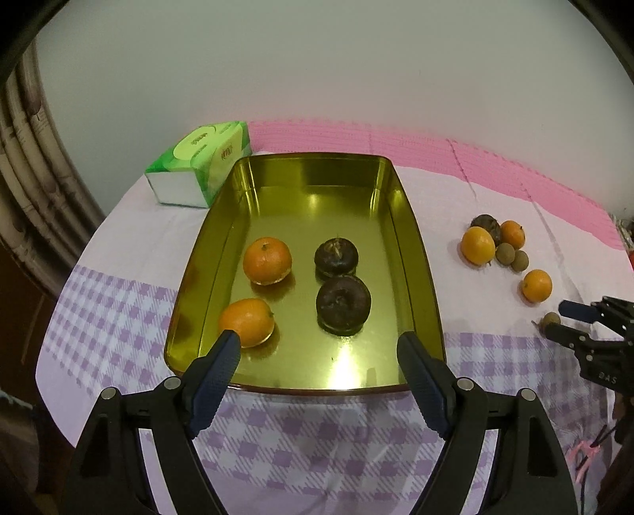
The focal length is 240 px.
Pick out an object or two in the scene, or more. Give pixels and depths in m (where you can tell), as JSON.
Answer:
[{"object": "gold tin tray", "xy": [424, 277], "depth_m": 0.167}, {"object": "green tissue pack", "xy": [202, 162], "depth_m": 0.239}, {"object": "curtain", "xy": [28, 166]}, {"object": "pink mat", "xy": [436, 146], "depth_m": 0.367}]

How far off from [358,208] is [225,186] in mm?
147

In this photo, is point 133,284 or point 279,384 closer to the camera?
point 279,384

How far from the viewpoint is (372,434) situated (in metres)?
0.140

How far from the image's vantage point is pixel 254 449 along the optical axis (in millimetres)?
135

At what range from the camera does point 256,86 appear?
0.368m

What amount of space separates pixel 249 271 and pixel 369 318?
105 mm

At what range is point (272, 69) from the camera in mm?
337

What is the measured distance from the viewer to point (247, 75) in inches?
13.64

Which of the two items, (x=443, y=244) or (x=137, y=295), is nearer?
(x=137, y=295)

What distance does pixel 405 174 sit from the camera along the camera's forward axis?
12.37 inches

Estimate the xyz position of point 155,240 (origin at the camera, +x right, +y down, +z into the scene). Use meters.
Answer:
(-0.197, -0.034, 0.247)

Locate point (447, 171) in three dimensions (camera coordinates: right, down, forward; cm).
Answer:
(20.3, -15.2, 32.4)

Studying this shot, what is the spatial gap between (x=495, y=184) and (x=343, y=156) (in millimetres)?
278

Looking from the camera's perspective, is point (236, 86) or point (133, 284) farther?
point (236, 86)

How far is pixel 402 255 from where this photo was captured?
224 millimetres

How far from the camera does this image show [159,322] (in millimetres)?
184

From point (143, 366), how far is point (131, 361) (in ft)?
0.056
